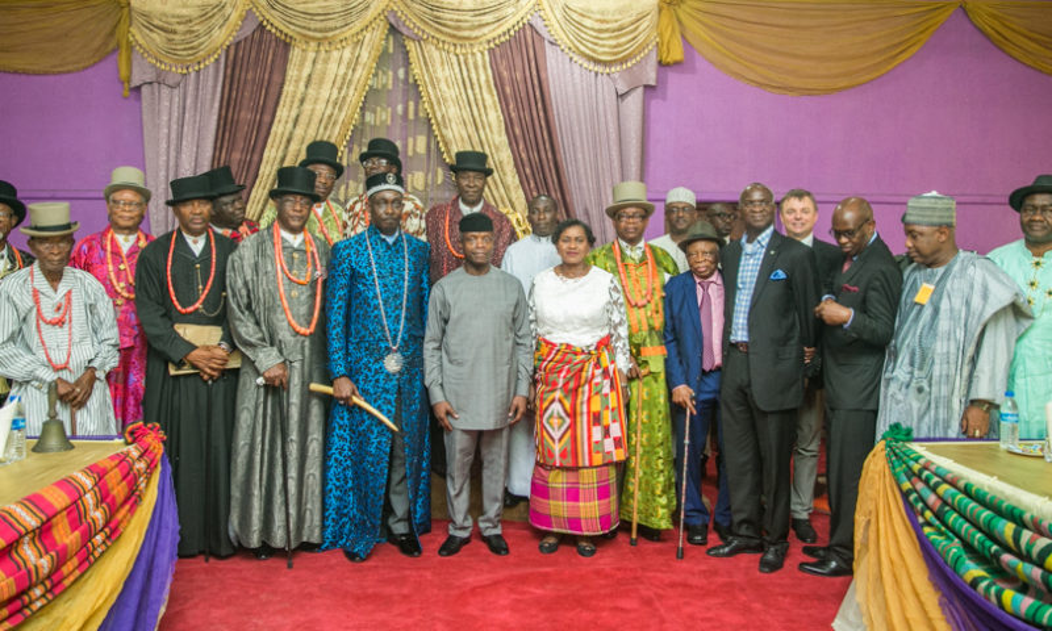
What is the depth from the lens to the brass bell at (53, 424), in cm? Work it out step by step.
Opposite edges: (51, 383), (69, 450)
Real span across the view ≈ 24.3 cm
Span in the image = √((69 - 51)² + (450 - 383)²) = 69 px
Focal length ≈ 790 px
Distance from the camera = focal length × real span / span in the image = 790 × 24.3 / 69 = 278.2 cm
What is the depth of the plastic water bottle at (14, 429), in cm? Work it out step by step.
Opposite edges: (13, 395), (13, 461)
Real span across the view ≈ 22.0 cm
Span in the image = 461 - 395 = 66 px
Distance from the camera = focal length × real span / span in the image = 790 × 22.0 / 66 = 263.3 cm
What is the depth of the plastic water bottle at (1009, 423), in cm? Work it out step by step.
Opposite edges: (1008, 390), (1008, 450)
Real span across the view ≈ 21.6 cm
Span in the image = 450 - 390 = 60 px
Distance from the camera = focal length × real span / span in the image = 790 × 21.6 / 60 = 284.4 cm
